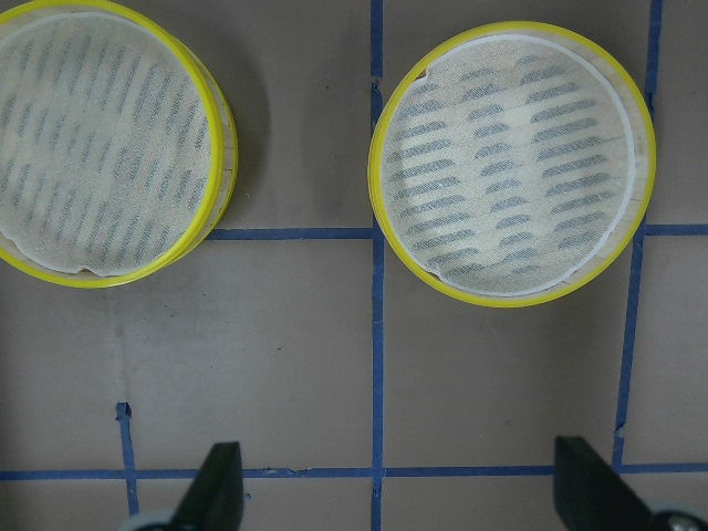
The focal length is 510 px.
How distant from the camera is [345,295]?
0.478 metres

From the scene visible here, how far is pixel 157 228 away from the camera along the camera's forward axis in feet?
1.421

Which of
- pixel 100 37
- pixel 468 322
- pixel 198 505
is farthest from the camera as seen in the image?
pixel 468 322

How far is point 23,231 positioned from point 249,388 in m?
0.237

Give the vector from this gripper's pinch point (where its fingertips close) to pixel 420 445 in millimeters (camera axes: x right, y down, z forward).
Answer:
(51, 118, 344)

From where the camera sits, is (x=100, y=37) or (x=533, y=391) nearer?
(x=100, y=37)

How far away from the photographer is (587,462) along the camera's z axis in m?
0.127

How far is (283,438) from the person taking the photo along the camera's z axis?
0.503 meters

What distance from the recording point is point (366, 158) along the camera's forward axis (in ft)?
1.496

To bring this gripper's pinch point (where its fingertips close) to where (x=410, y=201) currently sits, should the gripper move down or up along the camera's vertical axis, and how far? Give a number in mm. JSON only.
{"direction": "up", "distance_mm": 111}

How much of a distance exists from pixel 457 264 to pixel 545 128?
0.440 ft

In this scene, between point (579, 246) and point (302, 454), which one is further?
point (302, 454)

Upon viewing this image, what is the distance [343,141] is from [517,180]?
0.502 feet

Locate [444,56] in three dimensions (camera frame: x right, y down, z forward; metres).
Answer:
(0.068, -0.163, 0.401)

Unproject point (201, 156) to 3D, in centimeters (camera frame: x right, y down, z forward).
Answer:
(-12.8, -9.1, 42.7)

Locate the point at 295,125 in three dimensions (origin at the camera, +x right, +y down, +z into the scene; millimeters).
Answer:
(-53, -122, 450)

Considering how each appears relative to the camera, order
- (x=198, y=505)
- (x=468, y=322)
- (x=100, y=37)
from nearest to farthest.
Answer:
(x=198, y=505)
(x=100, y=37)
(x=468, y=322)

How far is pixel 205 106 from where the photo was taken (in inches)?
15.12

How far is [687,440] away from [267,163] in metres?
0.485

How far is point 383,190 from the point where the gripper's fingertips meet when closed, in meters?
0.278

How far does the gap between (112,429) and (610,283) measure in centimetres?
49.5

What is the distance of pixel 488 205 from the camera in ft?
1.437

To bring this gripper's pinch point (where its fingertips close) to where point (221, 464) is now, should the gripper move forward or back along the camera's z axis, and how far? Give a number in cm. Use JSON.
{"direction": "back", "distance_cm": 2.9}

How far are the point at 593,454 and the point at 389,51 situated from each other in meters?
0.386

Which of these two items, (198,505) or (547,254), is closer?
(198,505)

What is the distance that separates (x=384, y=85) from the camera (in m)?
0.445

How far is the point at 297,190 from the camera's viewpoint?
460 millimetres
